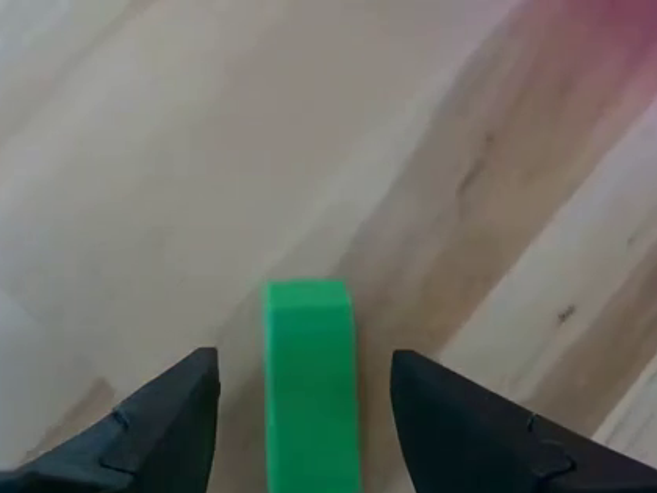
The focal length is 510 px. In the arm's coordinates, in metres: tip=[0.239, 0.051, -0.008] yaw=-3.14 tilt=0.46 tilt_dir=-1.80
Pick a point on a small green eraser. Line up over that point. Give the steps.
Small green eraser: at (315, 468)
Spot straight below the gripper: (311, 374)
Error right in the image ~ 0.001 m
Error up in the image ~ -0.021 m
Image right, in the arm's axes = (cos(yaw), sin(yaw)) = (cos(-3.14), sin(-3.14)) = (-1.000, -0.002)
Image up, in the arm's axes = (-sin(yaw), cos(yaw)) = (0.002, -1.000)
Move = error right * image right + error up * image up = 0.001 * (-1.000, -0.002) + (-0.021) * (0.002, -1.000) = (-0.001, 0.021) m
Target = tip + move = (0.239, 0.051) + (-0.001, 0.021) = (0.238, 0.072) m
Length of the move = sqrt((-0.001)**2 + 0.021**2) = 0.021 m
Lined up already (within 0.02 m)? 0.021 >= 0.02, so no
